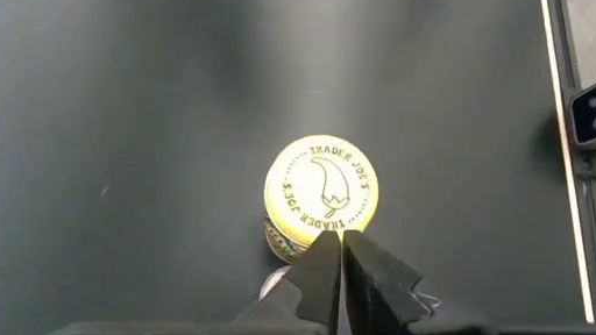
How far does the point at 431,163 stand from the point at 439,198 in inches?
1.09

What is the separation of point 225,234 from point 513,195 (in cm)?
21.9

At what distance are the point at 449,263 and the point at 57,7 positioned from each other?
1.169 feet

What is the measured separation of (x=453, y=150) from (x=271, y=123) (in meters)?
0.143

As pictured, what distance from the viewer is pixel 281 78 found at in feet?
0.983

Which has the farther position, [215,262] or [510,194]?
[510,194]

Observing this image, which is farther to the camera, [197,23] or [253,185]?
[197,23]

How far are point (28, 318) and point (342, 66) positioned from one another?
0.907ft

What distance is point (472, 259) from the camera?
0.871ft

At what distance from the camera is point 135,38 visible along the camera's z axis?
29.9 cm

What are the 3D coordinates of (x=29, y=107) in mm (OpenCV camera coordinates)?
(-191, -42, 272)

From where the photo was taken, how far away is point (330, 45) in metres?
0.314

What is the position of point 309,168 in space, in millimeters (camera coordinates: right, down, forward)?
(5, 0, 164)

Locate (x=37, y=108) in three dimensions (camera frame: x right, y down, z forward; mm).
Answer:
(-185, -42, 272)

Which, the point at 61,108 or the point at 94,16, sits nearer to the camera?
the point at 61,108

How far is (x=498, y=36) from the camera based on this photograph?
1.100ft

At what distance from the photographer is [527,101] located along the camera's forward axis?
31.5 centimetres

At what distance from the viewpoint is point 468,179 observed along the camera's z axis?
0.938 feet

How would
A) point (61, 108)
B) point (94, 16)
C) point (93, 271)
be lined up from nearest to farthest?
point (93, 271)
point (61, 108)
point (94, 16)

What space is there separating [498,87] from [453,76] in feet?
0.133

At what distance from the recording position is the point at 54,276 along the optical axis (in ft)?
0.778

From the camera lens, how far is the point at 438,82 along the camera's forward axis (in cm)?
31.3

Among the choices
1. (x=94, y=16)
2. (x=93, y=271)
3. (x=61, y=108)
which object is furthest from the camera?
(x=94, y=16)
